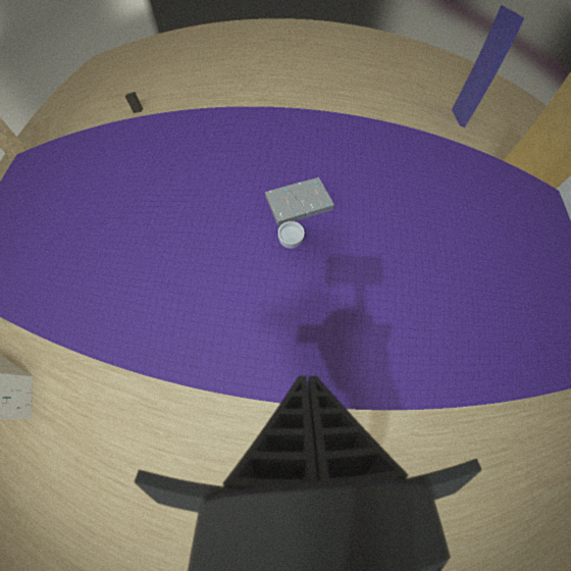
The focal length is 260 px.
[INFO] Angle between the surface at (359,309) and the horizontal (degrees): 0
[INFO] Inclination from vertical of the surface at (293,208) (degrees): 90
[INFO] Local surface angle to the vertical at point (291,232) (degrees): 89
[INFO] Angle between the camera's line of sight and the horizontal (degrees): 72
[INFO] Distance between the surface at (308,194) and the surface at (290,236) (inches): 3
